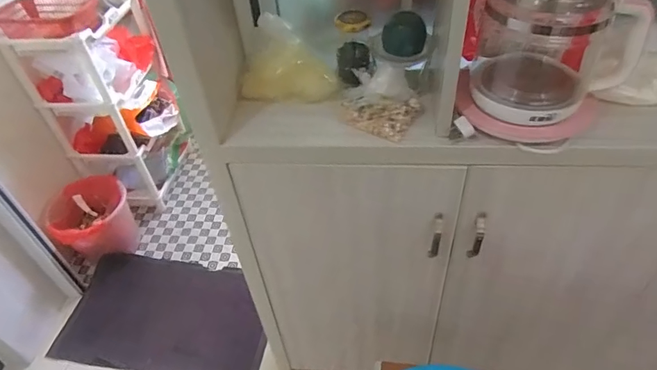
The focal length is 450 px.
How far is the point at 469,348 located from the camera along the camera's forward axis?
1.07m

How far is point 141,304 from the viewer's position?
5.062 ft

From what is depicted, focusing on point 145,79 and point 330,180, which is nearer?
point 330,180

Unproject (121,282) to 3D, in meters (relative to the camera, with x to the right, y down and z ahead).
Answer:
(-0.728, 0.340, 1.575)

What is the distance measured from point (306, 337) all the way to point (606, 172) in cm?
75.2

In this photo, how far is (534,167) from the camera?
0.68 m

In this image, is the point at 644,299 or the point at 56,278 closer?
the point at 644,299

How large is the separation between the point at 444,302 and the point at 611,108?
1.632 feet

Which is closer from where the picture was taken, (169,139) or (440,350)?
(440,350)

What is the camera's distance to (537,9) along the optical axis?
550 mm

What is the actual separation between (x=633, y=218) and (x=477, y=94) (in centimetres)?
35.4

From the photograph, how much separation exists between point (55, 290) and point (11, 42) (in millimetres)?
797

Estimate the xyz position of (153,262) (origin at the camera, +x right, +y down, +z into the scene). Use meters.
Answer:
(-0.629, 0.279, 1.614)

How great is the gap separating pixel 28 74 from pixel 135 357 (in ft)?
3.26

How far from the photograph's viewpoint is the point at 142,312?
5.021ft

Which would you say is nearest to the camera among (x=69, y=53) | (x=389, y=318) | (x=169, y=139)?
(x=389, y=318)

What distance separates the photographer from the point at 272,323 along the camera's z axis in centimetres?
108.5

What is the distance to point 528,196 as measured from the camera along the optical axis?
73.2 centimetres

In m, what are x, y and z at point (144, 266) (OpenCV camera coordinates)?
(-0.658, 0.290, 1.605)

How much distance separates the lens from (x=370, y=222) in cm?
80.6

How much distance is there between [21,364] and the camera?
1.37m

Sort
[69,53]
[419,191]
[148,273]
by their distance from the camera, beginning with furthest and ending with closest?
[148,273] → [69,53] → [419,191]

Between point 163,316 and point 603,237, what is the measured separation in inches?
52.16
